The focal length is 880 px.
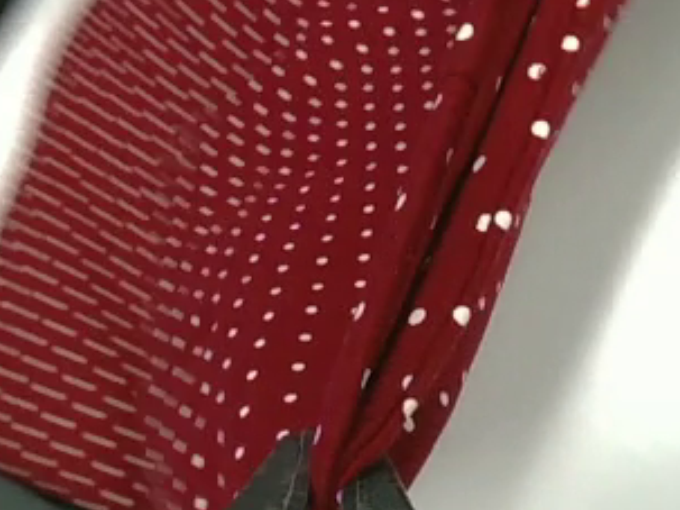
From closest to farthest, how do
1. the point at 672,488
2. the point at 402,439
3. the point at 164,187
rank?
the point at 402,439 → the point at 672,488 → the point at 164,187

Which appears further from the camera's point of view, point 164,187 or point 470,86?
point 164,187

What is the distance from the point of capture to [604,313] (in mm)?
317

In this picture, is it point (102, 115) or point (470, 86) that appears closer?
point (470, 86)

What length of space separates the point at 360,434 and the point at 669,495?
0.194 metres

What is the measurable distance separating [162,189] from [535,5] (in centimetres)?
21.2

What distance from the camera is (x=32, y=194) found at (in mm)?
366

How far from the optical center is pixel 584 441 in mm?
302

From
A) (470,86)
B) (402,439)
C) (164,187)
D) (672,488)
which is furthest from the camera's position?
(164,187)

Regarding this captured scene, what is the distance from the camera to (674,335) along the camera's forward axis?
0.308 m

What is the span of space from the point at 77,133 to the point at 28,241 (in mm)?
50

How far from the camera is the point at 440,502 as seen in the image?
0.307 meters

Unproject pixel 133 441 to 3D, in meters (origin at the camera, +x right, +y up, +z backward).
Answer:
(-0.073, -0.066, -0.307)

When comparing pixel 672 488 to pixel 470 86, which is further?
pixel 672 488

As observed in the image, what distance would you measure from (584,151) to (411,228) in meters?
0.201

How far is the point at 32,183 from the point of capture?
369 millimetres

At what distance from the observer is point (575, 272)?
324mm

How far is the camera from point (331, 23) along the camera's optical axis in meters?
0.350

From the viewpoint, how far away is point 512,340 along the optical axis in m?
0.322

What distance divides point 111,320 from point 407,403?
0.692 feet

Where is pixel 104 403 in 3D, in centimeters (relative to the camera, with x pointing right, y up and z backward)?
(-8.5, -5.4, -31.7)

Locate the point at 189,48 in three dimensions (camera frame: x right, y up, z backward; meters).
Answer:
(-0.061, 0.082, -0.369)

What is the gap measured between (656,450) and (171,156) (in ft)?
0.700
